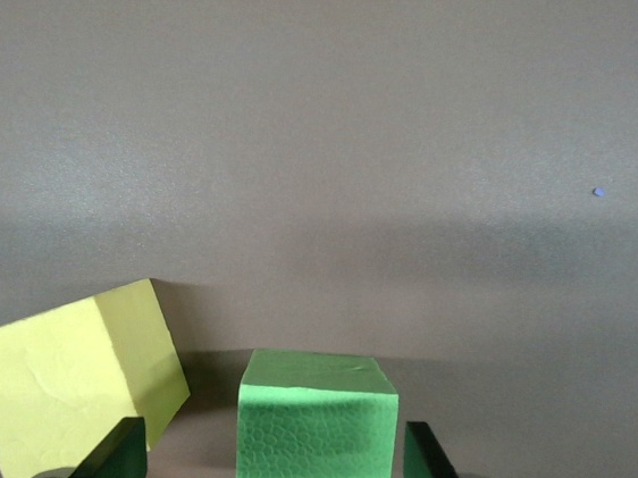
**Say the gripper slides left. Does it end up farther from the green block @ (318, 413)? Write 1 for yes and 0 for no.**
1

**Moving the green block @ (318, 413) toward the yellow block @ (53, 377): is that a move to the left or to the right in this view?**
Left.

